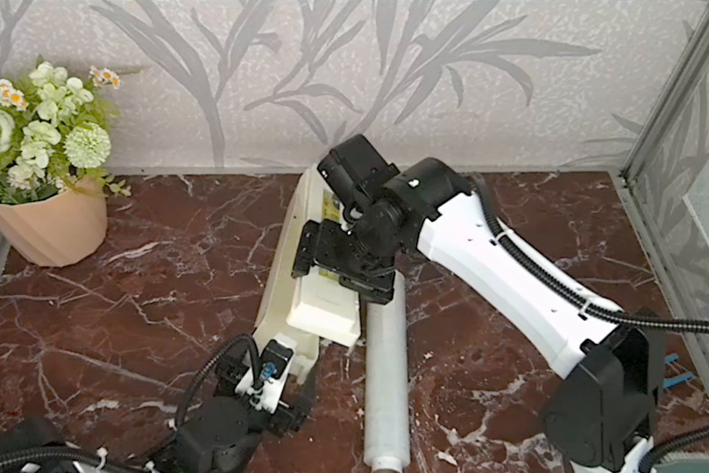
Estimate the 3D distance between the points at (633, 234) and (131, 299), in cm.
87.9
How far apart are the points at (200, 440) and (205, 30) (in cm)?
66.9
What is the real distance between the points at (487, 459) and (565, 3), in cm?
70.5
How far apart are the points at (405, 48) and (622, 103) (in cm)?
42.4
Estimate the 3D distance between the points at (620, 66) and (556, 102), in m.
0.116
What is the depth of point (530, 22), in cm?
104.5
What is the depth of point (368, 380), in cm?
92.4
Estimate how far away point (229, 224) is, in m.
1.153
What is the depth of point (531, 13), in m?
1.032
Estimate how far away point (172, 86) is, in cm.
113.0
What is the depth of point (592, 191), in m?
1.213
